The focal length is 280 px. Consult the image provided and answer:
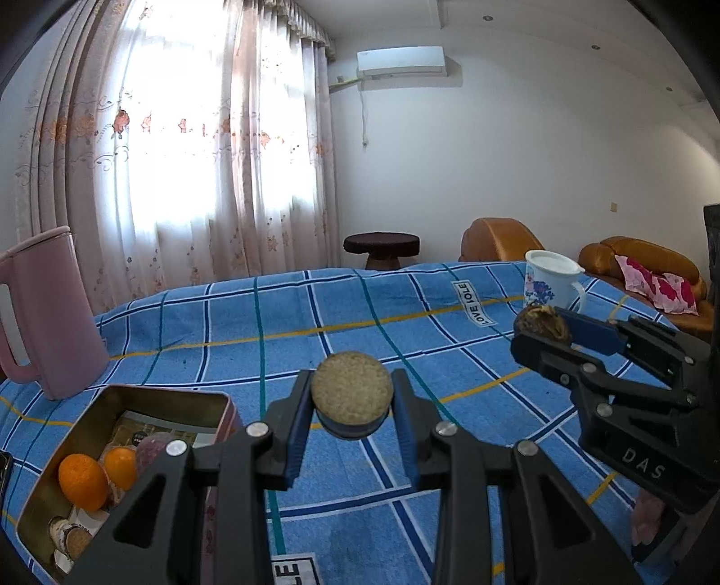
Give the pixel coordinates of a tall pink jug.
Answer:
[50, 315]

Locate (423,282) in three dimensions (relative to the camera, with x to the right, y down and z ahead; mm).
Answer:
(107, -38, 403)

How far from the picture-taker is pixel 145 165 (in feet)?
2.407

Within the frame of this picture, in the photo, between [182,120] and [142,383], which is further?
[182,120]

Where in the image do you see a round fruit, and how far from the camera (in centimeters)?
(351,389), 10.6 centimeters

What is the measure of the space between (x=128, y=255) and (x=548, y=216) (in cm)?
299.9

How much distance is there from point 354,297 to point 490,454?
324 mm

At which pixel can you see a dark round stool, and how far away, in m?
(381, 245), 2.007 m

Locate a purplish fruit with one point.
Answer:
[151,448]

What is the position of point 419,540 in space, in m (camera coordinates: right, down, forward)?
(0.040, 0.137, 0.116)

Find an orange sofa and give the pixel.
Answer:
(639, 257)

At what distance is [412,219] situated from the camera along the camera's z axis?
2.377m

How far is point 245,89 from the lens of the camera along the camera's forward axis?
1092mm

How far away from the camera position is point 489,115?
1790 mm

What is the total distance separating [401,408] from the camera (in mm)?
91

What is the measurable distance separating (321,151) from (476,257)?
5.028ft

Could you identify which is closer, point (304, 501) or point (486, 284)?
point (304, 501)

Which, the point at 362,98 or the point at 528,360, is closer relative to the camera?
the point at 528,360

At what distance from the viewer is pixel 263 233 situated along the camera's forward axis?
5.093 feet

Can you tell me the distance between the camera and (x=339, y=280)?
0.394 metres

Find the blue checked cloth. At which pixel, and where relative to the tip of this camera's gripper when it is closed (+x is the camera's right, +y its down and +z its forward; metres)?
(315,315), offset (-0.048, -0.024, 0.236)

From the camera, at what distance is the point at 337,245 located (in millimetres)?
2482

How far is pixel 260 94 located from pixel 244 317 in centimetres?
165.0
